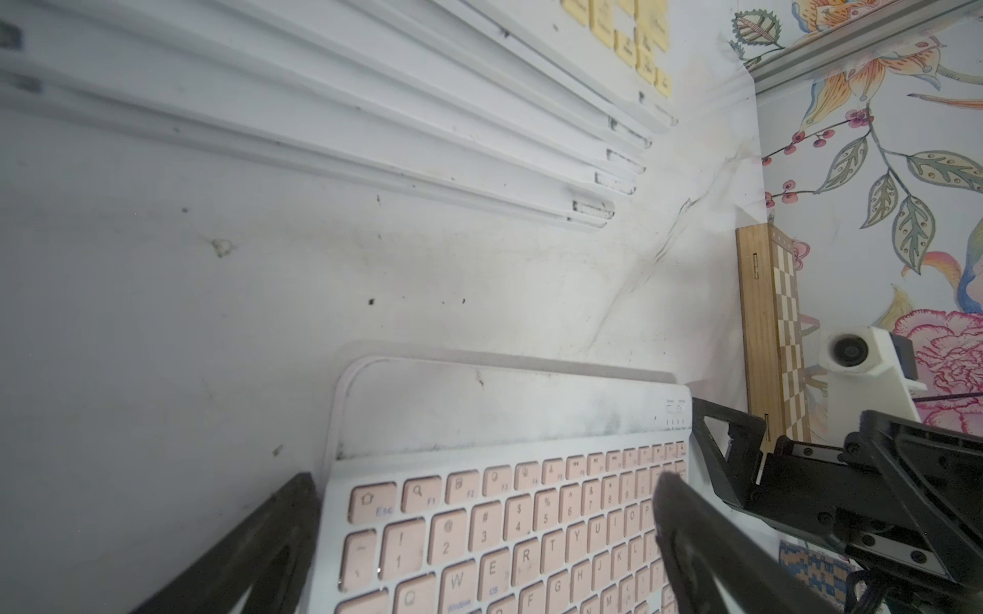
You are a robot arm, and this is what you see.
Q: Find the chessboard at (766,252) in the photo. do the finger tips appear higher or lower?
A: Lower
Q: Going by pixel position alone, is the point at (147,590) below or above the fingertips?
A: Below
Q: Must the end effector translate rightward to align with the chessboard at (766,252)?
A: Yep
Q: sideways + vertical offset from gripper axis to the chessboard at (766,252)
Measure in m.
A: Right: 0.292 m, then down: 0.033 m
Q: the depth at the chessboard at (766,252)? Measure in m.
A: 0.359 m
